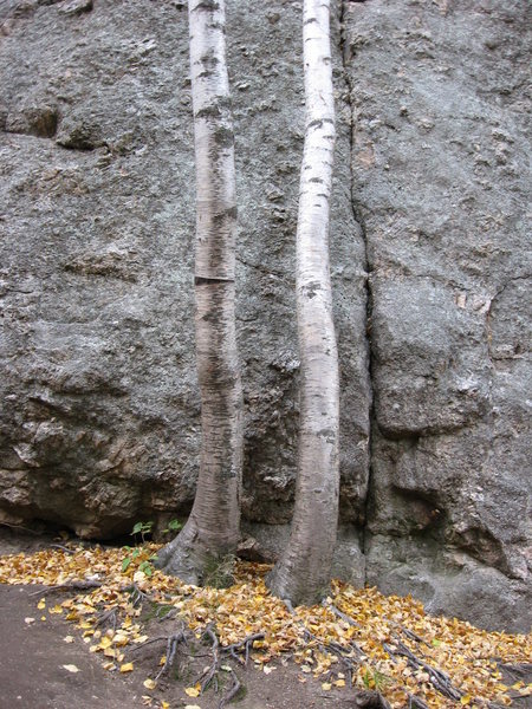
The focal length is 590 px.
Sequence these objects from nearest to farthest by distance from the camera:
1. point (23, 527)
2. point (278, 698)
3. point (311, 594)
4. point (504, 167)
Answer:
point (278, 698) < point (311, 594) < point (23, 527) < point (504, 167)

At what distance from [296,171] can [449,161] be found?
5.64 ft

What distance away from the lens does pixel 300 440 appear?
4316mm

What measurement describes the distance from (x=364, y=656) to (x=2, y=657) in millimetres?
2205

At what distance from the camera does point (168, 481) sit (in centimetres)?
521

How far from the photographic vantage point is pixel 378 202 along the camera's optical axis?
6.28m

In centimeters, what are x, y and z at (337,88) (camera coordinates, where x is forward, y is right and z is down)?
(685, 82, -307)

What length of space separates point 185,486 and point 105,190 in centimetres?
312

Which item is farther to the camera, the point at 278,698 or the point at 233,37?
the point at 233,37

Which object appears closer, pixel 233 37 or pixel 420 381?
pixel 420 381

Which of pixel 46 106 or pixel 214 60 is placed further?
pixel 46 106

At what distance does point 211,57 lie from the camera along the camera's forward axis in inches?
186

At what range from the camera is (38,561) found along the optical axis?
5012 mm

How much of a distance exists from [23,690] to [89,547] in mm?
2166

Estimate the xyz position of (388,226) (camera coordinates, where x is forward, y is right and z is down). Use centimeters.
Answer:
(618, 127, -133)

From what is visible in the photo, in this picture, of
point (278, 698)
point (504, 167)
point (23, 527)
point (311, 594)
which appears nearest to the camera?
point (278, 698)

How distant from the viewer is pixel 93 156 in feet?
20.8

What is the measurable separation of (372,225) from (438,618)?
377cm

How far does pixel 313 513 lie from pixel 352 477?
1216 mm

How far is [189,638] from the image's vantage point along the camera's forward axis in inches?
151

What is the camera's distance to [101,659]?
11.9 ft

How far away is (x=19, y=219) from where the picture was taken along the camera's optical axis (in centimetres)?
600

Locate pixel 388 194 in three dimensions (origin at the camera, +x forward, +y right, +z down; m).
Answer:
(6.31, 1.30, -1.70)
